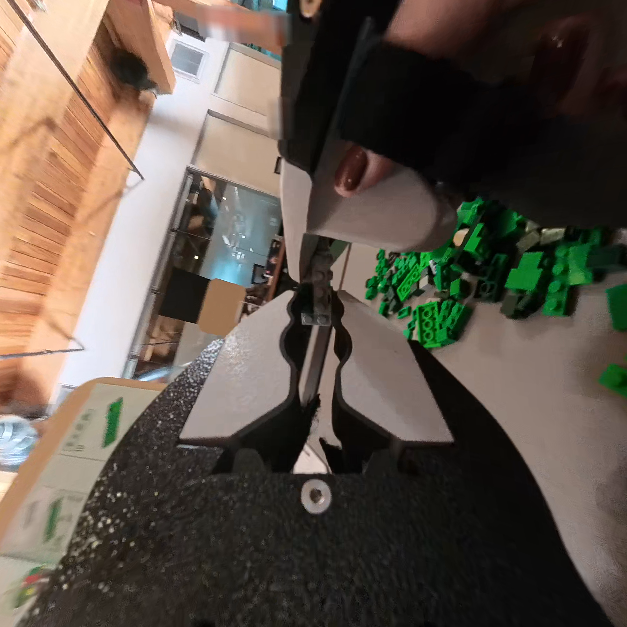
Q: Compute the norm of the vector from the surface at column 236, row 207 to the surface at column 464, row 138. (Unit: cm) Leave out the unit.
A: 440
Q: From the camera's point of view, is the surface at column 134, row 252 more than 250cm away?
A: yes
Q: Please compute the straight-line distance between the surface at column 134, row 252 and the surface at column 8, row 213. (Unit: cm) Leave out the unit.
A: 133
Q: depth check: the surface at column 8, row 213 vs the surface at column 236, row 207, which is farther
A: surface at column 236, row 207
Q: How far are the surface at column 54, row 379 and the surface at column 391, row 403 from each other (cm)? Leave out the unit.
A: 455
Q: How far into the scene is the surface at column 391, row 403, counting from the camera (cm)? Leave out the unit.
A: 7
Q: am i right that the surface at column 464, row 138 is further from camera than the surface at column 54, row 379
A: no
